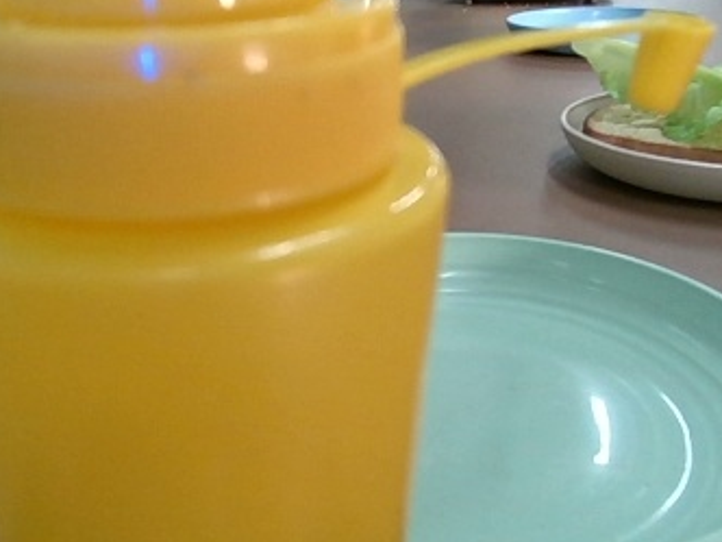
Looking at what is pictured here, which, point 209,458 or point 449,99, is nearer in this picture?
point 209,458

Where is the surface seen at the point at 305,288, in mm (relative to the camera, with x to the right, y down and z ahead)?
(-4, 1, 62)

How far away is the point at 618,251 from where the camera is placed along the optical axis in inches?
15.96

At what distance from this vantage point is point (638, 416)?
0.26m

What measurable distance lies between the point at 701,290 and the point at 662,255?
10.1 centimetres

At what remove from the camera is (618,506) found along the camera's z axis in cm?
22.3

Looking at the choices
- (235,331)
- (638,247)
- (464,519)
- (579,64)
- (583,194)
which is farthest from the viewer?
(579,64)

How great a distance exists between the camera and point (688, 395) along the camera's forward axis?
0.27m

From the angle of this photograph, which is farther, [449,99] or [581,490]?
[449,99]

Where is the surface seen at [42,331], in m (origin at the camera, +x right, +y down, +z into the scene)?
(-0.023, 0.004, 0.059)

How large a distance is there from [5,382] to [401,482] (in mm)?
38

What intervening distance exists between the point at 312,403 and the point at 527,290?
0.27 meters

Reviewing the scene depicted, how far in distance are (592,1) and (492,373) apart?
1093 millimetres

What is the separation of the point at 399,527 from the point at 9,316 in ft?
0.14

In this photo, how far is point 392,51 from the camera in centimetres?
6.7

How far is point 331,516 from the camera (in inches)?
2.90

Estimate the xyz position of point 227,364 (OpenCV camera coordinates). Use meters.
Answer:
(-0.010, 0.007, 0.061)

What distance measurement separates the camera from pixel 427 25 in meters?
1.07

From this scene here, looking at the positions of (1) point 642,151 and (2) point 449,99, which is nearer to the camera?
(1) point 642,151

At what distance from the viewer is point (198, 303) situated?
0.194ft

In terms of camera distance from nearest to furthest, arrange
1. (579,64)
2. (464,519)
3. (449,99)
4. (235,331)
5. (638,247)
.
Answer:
(235,331) → (464,519) → (638,247) → (449,99) → (579,64)

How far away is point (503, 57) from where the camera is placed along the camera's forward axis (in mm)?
851
